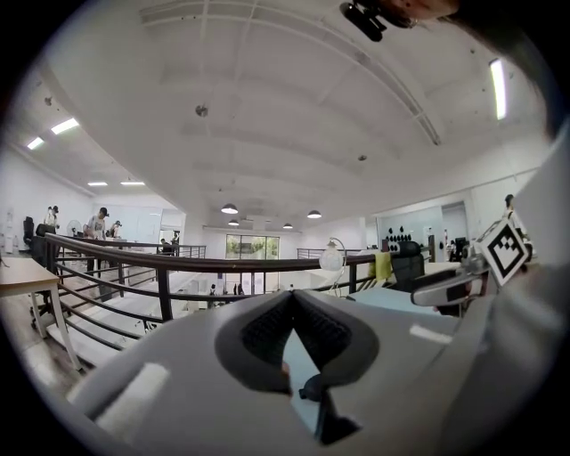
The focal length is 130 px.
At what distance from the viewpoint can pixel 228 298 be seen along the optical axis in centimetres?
70.2

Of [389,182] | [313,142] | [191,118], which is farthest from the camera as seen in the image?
[389,182]

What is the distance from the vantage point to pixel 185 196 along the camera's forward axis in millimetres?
3763

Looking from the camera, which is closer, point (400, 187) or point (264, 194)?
point (400, 187)

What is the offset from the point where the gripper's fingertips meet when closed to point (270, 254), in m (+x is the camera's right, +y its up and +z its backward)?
(-0.916, -1.576, -7.409)

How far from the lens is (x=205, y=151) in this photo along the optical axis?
307.1 cm

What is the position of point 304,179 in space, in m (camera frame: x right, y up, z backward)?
(0.651, 1.689, -4.694)

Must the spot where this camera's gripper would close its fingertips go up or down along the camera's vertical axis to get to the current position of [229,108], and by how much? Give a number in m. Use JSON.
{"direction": "up", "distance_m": 2.350}

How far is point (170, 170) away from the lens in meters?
2.642

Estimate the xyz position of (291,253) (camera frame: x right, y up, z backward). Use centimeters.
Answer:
(32.9, -166.1, -793.9)

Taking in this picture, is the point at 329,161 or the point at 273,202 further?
the point at 273,202

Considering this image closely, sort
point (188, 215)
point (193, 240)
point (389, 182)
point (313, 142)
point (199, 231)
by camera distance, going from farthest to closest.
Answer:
point (199, 231), point (193, 240), point (188, 215), point (389, 182), point (313, 142)

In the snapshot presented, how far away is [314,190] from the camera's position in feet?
17.494

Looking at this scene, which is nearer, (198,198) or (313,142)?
(313,142)

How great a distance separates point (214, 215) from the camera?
20.880 ft

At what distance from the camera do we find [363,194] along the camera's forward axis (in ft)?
14.923

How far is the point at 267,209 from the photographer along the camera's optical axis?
278.99 inches

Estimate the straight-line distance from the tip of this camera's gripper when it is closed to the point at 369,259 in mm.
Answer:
1325

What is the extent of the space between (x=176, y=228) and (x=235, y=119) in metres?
4.297

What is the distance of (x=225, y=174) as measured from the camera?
4.139m

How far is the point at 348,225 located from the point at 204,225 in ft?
22.529

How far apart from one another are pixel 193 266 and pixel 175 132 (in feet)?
11.484

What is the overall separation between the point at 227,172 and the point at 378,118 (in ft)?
14.465

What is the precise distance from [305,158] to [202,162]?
309.5 cm

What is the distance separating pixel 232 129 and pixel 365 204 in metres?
4.765

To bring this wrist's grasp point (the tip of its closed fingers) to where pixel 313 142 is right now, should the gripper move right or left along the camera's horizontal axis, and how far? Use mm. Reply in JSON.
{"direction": "right", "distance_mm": 686}

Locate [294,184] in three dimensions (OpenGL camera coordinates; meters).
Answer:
(0.306, 1.547, -4.905)
